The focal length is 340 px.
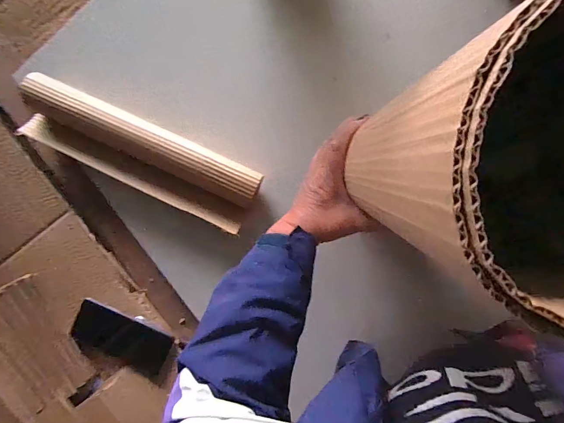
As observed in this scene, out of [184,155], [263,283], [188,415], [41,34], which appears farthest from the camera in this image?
[41,34]

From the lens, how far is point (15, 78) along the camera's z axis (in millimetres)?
550

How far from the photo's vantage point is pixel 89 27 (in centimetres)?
53.8

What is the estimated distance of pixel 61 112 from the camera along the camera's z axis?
51.4 centimetres

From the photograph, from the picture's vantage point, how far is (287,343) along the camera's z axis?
0.36 meters

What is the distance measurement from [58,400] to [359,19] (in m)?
0.73

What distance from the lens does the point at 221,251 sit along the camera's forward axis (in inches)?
26.55

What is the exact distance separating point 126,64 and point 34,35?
176mm

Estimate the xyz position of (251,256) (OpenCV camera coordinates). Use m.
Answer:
(-0.036, 0.052, 0.390)

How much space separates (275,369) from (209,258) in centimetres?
35.6

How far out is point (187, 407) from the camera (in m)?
0.30

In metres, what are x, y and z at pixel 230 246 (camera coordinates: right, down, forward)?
(-0.105, 0.070, 0.685)

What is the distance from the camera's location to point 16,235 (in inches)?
18.94

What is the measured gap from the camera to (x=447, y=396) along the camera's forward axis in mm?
247

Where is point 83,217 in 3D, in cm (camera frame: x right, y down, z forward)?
(-34.5, 1.0, 57.8)

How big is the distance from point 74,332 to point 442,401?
1.810 ft

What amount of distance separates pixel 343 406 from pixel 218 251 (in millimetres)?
483

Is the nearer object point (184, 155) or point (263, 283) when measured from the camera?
point (263, 283)

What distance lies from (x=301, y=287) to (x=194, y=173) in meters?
0.24

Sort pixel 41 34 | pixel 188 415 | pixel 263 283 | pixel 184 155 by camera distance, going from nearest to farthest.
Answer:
pixel 188 415, pixel 263 283, pixel 184 155, pixel 41 34

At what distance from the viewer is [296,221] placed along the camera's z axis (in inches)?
15.67
